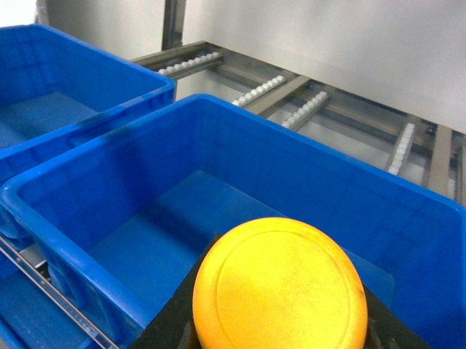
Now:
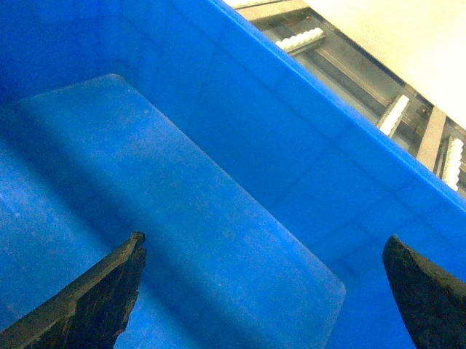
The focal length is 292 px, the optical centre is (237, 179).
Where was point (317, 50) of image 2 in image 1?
[326, 107]
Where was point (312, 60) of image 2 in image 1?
[325, 115]
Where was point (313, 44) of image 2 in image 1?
[322, 104]
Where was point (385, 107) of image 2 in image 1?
[396, 136]
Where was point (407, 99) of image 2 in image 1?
[413, 125]
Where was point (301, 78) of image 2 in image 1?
[320, 150]
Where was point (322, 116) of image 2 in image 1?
[338, 167]
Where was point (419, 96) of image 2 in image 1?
[422, 120]
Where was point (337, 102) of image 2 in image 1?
[344, 157]
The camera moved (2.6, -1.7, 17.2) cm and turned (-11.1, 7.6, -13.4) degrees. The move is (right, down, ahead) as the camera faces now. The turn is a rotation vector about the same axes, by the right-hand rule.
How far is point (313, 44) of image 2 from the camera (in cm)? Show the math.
Match in image 1: (322, 104)
Lens distortion: small
Corrected for the turn = (322, 104) rotated by (11.1, -7.6, 13.4) degrees = (308, 63)
Disparity in y = 63 − 44 = 19 px
Pixels from centre = 63 − 179 = -116 px
Depth = (focal length × move down − pixels from centre × move ahead) ÷ disparity = (292 × (-1.7) − (-116) × 17.2) ÷ 19 = (-496.4 − (-1995.2)) ÷ 19 = 1498.8 ÷ 19 = 78.9 cm
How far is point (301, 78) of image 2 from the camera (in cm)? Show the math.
Match in image 1: (320, 150)
Lens distortion: small
Corrected for the turn = (320, 150) rotated by (11.1, -7.6, 13.4) degrees = (293, 109)
Disparity in y = 109 − 78 = 31 px
Pixels from centre = 109 − 179 = -70 px
Depth = (focal length × move down − pixels from centre × move ahead) ÷ disparity = (292 × (-1.7) − (-70) × 17.2) ÷ 31 = (-496.4 − (-1204)) ÷ 31 = 707.6 ÷ 31 = 22.8 cm
